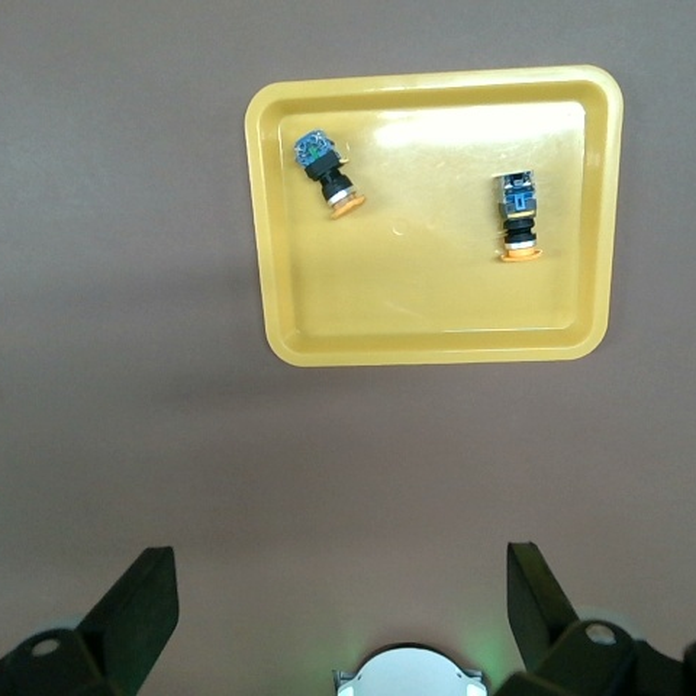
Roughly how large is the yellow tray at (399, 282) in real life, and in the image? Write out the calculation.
Physical size: about 32.8 cm
Opposite edges: (256, 224), (614, 211)
Size in pixels = sqrt((614 - 256)^2 + (224 - 211)^2) = 358 px
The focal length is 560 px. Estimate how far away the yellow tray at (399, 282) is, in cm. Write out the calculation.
Distance from the camera = focal length * physical size / size in pixels = 560 * 32.8 / 358 = 51.3 cm
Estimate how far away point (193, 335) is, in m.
0.592
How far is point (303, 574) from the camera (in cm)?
67.0
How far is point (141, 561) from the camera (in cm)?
14.0
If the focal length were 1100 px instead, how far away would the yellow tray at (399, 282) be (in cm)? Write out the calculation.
Distance from the camera = focal length * physical size / size in pixels = 1100 * 32.8 / 358 = 100.8 cm
